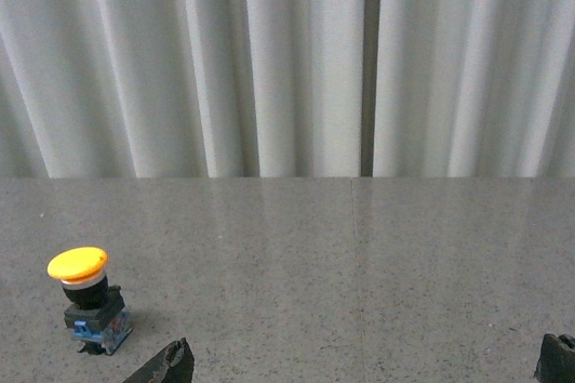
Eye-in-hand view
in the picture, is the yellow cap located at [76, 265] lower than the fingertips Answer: no
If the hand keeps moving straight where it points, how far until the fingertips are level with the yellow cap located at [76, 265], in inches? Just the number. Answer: 6.9
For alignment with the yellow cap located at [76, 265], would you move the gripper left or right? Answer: left
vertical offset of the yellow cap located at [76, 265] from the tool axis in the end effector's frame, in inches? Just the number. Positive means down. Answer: 3.3
